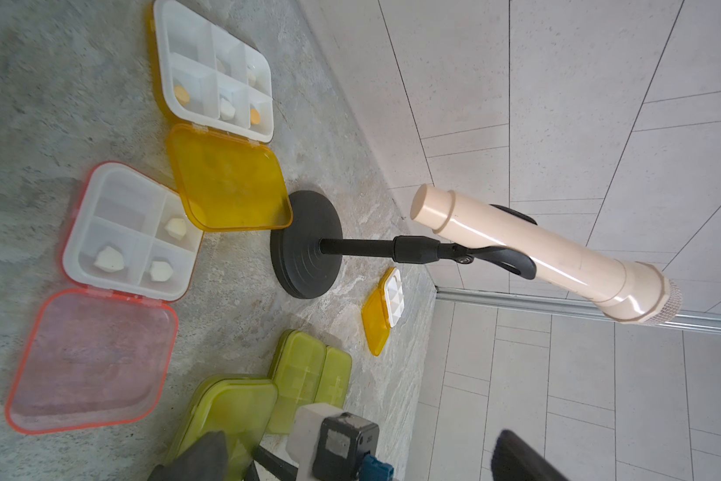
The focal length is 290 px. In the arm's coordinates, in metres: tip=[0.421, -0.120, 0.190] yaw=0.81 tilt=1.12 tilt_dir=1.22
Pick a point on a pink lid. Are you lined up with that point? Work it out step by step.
Pink lid: pixel (95, 362)
Where the gripper would land if it went straight down: (107, 352)
Offset right in the image ~ -0.006 m
Offset up in the image ~ -0.004 m
Image right, in the arm's axes = (cos(yaw), sin(yaw)) = (cos(0.81), sin(0.81)) = (0.689, 0.724)
Image up, in the arm's axes = (-sin(yaw), cos(yaw)) = (-0.724, 0.689)
Move = offset right * image right + offset up * image up = -0.006 * (0.689, 0.724) + (-0.004) * (-0.724, 0.689) = (-0.001, -0.007) m
New position = tip + move = (0.421, -0.120) + (-0.001, -0.007) = (0.420, -0.127) m
Length of the move = sqrt((-0.001)**2 + (-0.007)**2) = 0.007 m
Lined up (within 0.02 m)? 0.007 < 0.02, so yes
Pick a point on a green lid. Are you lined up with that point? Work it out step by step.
Green lid: pixel (232, 404)
Where the gripper would land if it went straight down: (107, 352)
Offset right in the image ~ 0.069 m
Offset up in the image ~ -0.058 m
Image right, in the arm's axes = (cos(yaw), sin(yaw)) = (cos(0.81), sin(0.81)) = (0.689, 0.724)
Image up, in the arm's axes = (-sin(yaw), cos(yaw)) = (-0.724, 0.689)
Move = offset right * image right + offset up * image up = 0.069 * (0.689, 0.724) + (-0.058) * (-0.724, 0.689) = (0.090, 0.010) m
New position = tip + move = (0.421, -0.120) + (0.090, 0.010) = (0.511, -0.110) m
Length of the move = sqrt(0.090**2 + 0.010**2) = 0.091 m
Lined up (within 0.02 m)? 0.091 >= 0.02, so no
